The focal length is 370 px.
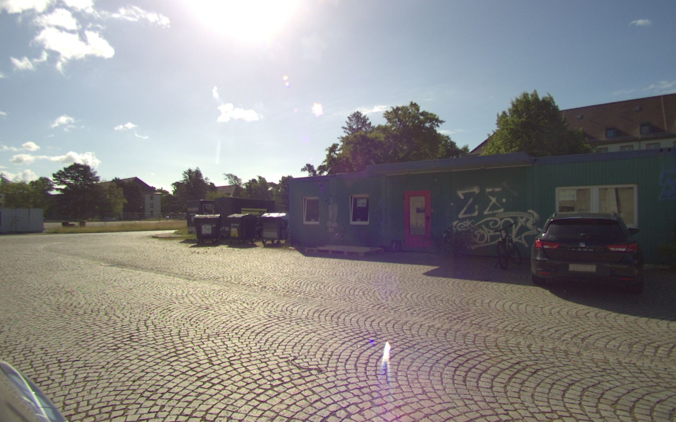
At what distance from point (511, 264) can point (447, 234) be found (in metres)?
2.36

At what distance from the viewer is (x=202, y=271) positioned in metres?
10.7

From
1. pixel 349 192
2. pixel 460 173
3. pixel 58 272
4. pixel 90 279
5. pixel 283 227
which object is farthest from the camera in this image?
pixel 283 227

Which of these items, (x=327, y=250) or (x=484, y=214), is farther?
(x=327, y=250)

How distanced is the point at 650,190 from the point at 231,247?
52.0 ft

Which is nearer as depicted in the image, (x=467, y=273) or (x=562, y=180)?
(x=467, y=273)

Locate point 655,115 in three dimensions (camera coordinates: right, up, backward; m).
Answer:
(47.59, 14.00, -57.27)

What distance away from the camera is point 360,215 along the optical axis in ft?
59.8

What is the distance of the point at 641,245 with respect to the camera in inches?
243

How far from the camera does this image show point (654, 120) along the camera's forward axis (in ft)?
186

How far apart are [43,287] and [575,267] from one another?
10.6 m

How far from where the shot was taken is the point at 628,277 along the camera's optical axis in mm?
6122

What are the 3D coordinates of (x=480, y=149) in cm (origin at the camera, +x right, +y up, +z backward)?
(2638, 1121, -6979)

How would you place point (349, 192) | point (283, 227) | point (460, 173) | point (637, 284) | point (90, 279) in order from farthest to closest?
1. point (283, 227)
2. point (349, 192)
3. point (460, 173)
4. point (90, 279)
5. point (637, 284)

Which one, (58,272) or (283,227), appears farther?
(283,227)

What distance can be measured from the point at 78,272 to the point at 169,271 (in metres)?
2.53

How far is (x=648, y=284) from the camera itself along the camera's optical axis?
6.28 metres

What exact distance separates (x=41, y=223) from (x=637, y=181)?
4846 centimetres

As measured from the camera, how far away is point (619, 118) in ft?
197

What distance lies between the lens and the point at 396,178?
13.8 m

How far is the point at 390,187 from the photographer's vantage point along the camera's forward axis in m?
14.0

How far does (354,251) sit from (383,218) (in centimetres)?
173

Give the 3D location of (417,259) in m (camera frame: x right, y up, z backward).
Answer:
(2.60, -1.57, -12.36)
